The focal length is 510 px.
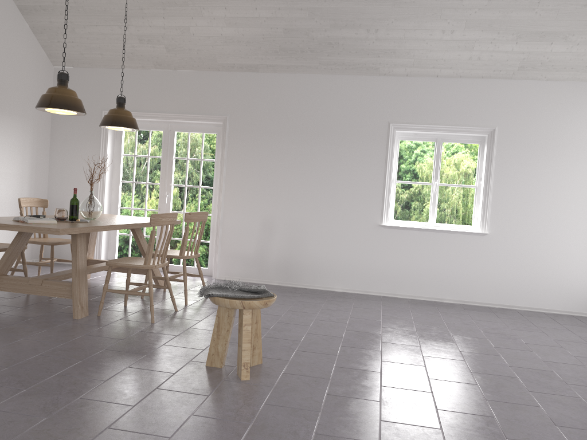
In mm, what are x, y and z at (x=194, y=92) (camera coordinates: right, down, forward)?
(-1272, -1632, 6503)

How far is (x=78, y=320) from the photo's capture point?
4067 mm

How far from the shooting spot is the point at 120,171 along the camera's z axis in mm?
6917

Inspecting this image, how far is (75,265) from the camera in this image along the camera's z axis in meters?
4.27

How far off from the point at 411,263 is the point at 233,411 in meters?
3.94

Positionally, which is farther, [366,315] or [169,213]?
[366,315]

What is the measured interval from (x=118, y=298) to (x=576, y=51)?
5383 millimetres

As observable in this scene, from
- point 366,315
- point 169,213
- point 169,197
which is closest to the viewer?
point 169,213

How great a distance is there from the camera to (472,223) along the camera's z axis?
6.14 metres

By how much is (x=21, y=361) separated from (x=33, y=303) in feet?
5.31

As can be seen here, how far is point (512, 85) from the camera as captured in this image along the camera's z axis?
19.2ft

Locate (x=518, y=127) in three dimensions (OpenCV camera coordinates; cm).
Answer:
(258, -106, 584)

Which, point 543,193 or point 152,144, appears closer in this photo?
point 543,193

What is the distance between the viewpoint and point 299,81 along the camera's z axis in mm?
6262

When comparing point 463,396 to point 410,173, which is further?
point 410,173

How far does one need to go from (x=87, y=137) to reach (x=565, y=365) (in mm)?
6041

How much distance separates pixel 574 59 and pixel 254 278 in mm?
4405

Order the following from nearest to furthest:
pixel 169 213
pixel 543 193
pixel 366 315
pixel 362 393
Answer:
pixel 362 393, pixel 169 213, pixel 366 315, pixel 543 193

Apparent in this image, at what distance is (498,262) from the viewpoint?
5.92m

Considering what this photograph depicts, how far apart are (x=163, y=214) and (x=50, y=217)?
124 cm

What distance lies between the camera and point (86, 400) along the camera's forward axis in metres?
2.57

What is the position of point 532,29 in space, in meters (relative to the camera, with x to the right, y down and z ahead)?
(2.48, -1.98, 5.27)

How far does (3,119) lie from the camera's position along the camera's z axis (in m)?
6.02
